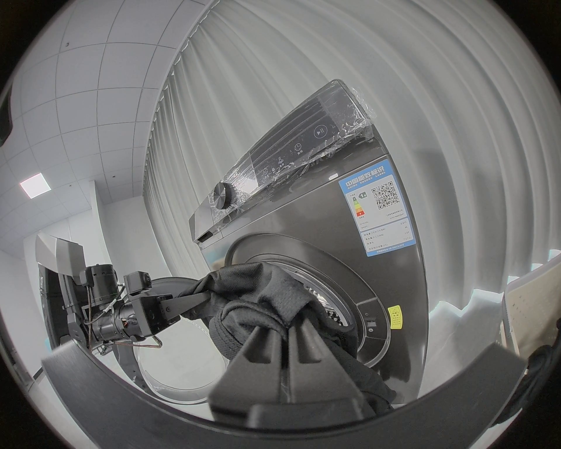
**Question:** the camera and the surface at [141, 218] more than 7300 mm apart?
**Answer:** no

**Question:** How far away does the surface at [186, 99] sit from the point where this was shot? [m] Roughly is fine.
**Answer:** about 0.97 m

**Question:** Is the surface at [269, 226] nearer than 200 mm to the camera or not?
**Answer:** no

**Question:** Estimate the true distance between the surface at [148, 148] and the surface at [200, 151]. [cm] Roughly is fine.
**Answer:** about 239 cm

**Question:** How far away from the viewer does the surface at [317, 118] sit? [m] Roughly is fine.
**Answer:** about 0.17 m

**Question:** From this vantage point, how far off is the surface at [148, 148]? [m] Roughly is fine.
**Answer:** about 2.12 m

